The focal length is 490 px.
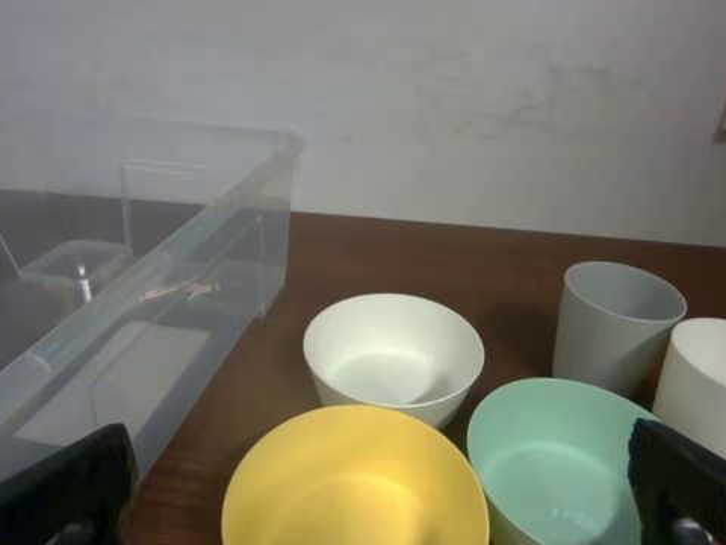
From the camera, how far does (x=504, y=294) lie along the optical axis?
477 millimetres

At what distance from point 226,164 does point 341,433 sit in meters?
0.286

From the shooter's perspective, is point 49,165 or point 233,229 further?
point 49,165

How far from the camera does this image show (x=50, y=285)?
0.447m

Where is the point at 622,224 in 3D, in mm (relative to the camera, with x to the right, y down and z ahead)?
(317, -58, 591)

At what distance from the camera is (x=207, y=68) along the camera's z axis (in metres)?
0.559

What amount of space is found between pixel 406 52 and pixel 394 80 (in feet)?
0.105

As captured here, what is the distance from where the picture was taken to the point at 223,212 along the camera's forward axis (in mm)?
285

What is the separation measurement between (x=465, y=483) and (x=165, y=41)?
549 mm

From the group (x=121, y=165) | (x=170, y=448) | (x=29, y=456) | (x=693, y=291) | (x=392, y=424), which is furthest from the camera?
(x=693, y=291)

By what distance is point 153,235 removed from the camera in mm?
500

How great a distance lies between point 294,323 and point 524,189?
33.2 centimetres

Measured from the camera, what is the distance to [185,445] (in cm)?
30.4

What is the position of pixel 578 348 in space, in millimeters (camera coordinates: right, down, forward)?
(146, 52, 329)

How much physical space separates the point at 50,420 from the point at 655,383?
13.87 inches

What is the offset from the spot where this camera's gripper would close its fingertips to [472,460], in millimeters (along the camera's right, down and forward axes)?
(59, 69, 174)

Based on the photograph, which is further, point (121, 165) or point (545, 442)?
point (121, 165)

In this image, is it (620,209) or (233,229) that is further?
(620,209)

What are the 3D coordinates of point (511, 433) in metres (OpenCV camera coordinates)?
(0.092, 0.099, 0.301)

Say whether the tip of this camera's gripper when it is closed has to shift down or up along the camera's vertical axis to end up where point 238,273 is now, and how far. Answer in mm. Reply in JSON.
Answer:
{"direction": "up", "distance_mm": 34}

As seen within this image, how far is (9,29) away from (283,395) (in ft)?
1.805

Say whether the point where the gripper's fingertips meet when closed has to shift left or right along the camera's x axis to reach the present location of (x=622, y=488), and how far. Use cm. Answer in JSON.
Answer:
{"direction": "right", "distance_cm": 15.1}

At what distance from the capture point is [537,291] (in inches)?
19.12

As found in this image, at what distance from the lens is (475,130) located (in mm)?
559

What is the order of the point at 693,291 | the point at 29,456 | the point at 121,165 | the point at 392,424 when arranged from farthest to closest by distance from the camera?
1. the point at 693,291
2. the point at 121,165
3. the point at 392,424
4. the point at 29,456

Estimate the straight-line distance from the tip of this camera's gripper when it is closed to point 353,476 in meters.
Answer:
0.202

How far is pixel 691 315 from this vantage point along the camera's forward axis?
0.459 meters
